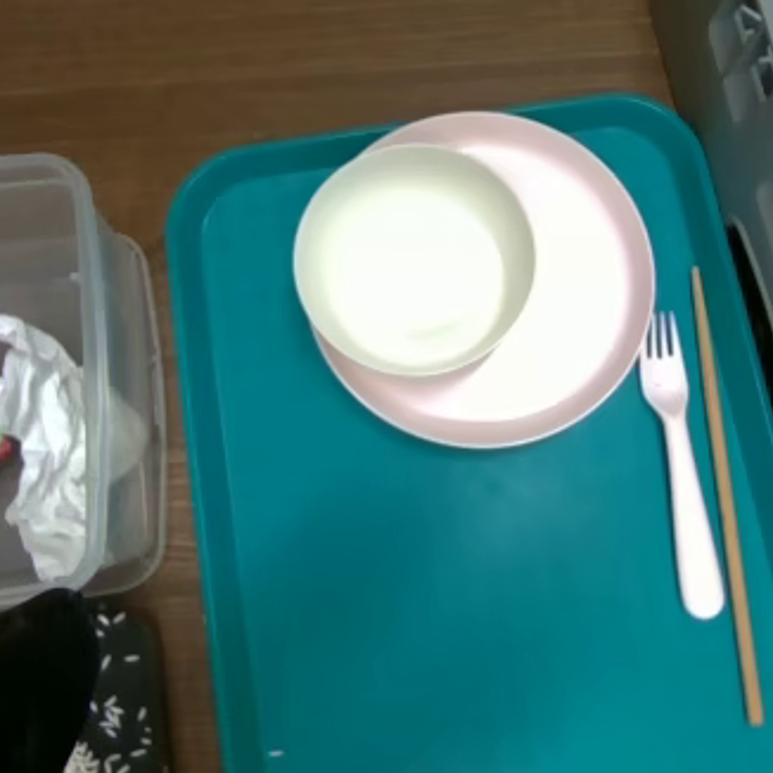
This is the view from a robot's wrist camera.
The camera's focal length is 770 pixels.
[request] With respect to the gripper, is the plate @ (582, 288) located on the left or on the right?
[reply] For the plate @ (582, 288), it's right.
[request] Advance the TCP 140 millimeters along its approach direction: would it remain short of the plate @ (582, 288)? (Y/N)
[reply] Y
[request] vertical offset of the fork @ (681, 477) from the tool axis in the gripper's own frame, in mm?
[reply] Shift 160 millimeters down.
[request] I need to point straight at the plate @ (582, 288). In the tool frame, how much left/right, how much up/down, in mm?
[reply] Move 64 millimeters right and 79 millimeters down.
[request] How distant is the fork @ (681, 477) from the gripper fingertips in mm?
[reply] 330 millimeters away.
